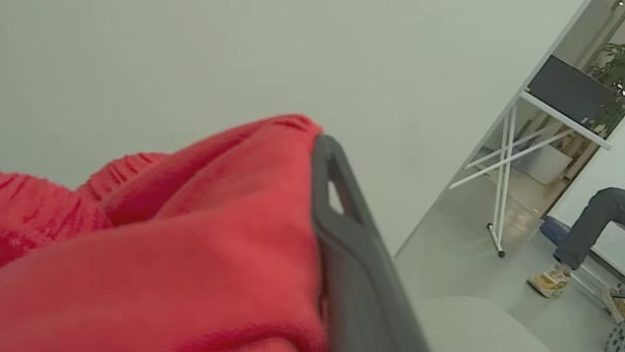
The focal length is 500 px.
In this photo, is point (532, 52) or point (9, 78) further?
point (532, 52)

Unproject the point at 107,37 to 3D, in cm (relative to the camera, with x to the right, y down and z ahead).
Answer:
(-21.4, -14.5, 50.0)

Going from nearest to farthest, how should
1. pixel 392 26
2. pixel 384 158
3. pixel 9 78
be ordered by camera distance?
1. pixel 9 78
2. pixel 392 26
3. pixel 384 158

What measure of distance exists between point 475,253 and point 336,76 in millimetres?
1694

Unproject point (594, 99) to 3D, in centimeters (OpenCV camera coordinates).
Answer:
(116.8, -32.0, 206.9)

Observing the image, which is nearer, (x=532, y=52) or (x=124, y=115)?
(x=124, y=115)

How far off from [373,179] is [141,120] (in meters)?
0.46

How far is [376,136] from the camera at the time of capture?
2.763 feet

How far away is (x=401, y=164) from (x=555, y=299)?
5.221 feet

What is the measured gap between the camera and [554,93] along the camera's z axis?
2.13 m

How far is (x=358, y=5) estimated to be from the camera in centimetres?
65.6

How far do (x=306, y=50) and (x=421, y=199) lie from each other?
50.8 centimetres

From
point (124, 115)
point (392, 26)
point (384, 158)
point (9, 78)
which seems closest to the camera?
point (9, 78)

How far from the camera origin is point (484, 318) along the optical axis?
748 mm

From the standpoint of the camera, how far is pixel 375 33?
702mm

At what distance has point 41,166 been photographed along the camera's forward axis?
0.54 metres

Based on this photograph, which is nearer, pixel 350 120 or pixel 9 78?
pixel 9 78

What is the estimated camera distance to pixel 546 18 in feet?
2.98

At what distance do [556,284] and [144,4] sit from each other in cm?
213.9

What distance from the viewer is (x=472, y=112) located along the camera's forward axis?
37.73 inches

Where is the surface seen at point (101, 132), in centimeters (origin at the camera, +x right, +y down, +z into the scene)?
(-24.4, -5.0, 56.2)

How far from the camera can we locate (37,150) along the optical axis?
53.2 cm

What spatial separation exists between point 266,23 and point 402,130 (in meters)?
0.37
